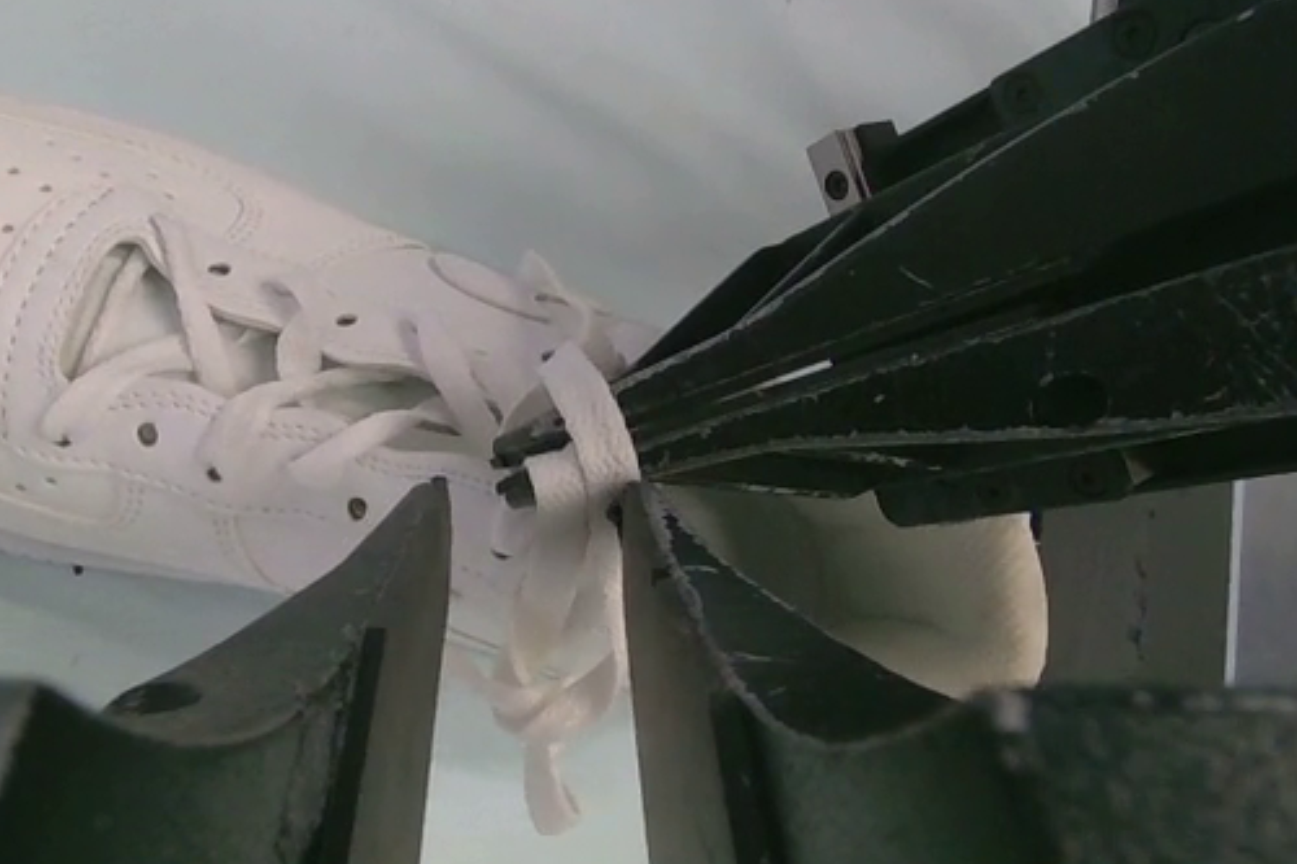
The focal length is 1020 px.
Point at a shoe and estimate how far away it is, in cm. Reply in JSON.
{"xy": [47, 333], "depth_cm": 17.3}
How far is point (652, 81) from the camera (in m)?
0.340
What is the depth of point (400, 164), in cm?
28.9
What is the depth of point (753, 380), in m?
0.150
